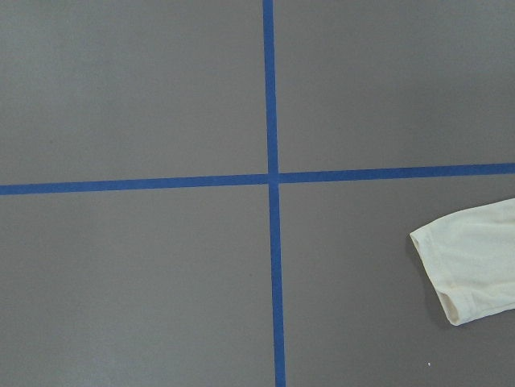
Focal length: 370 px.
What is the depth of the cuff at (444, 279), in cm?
32.1
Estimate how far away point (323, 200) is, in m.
0.36
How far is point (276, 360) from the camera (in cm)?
35.8
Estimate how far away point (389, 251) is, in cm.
35.4
